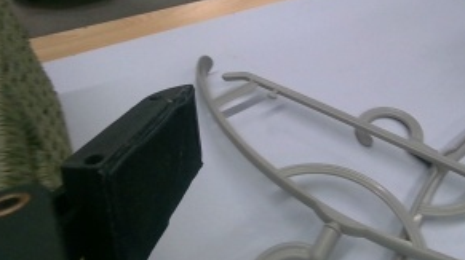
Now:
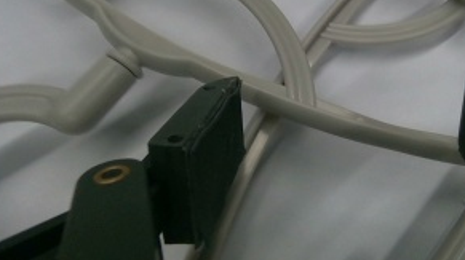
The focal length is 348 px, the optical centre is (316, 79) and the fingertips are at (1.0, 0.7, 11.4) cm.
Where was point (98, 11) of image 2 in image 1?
[317, 204]
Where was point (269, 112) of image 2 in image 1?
[403, 255]
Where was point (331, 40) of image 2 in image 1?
[422, 214]
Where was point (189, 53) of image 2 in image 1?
[365, 225]
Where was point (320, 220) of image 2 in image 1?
out of view
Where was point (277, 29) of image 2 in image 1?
[399, 210]
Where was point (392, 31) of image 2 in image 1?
[452, 208]
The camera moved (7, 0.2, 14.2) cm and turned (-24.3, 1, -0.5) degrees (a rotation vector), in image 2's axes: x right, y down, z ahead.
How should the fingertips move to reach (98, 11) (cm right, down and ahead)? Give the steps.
Same point in image 1: (317, 204)
Lens distortion: small
With the camera's turn undone = (317, 204) rotated by (24.3, -1, 0.5) degrees = (311, 51)
Disparity in x = 311 - 98 = 213 px
Pixels from centre = 311 - 316 = -5 px
Depth = (focal length * move right - pixels from centre * move ahead) / disparity = (348 * 7 - (-5) * 14.2) / 213 = (2436 - (-71)) / 213 = 2507 / 213 = 11.8 cm
Right of the camera = (x - centre x) * depth / focal length = (98 - 316) * 11.8 / 348 = -7.4 cm
Down from the camera = (y - centre y) * depth / focal length = (11 - 79) * 11.8 / 348 = -2.3 cm
From the fingertips = (right, down, depth) - fingertips = (-7.4, -2.3, 11.8) - (1.0, 0.7, 11.4) = (-8.4, -3.0, 0.4) cm
If I closed now, would that point be between the fingertips? no
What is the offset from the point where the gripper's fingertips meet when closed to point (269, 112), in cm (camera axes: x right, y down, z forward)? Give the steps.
Same point in image 1: (403, 255)
Lens distortion: small
With the camera's turn undone = (403, 255) rotated by (24.3, -1, 0.5) degrees = (387, 95)
Disparity in x = 387 - 269 = 118 px
Pixels from centre = 387 - 316 = 71 px
Depth = (focal length * move right - pixels from centre * move ahead) / disparity = (348 * 7 - 71 * 14.2) / 118 = (2436 - 1008.2) / 118 = 1427.8 / 118 = 12.1 cm
Right of the camera = (x - centre x) * depth / focal length = (269 - 316) * 12.1 / 348 = -1.6 cm
Down from the camera = (y - centre y) * depth / focal length = (112 - 79) * 12.1 / 348 = 1.1 cm
From the fingertips = (right, down, depth) - fingertips = (-1.6, 1.1, 12.1) - (1.0, 0.7, 11.4) = (-2.6, 0.4, 0.7) cm
If I closed now, would that point be between the fingertips? maybe
